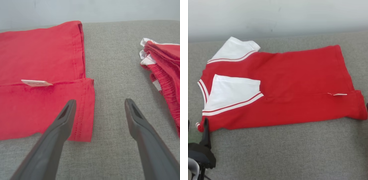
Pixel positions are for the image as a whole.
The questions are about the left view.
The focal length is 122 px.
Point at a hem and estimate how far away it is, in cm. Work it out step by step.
Pixel: (84, 107)
Endpoints: (79, 141), (93, 87)
Size in the image = √((93 − 79)² + (141 − 87)²) = 56 px
Actual size ≈ 7.3 cm
Depth = focal length × actual size ÷ size in the image = 122 × 7.3 ÷ 56 = 15.9 cm
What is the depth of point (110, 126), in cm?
15.1
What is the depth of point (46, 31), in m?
0.252
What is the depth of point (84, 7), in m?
0.400
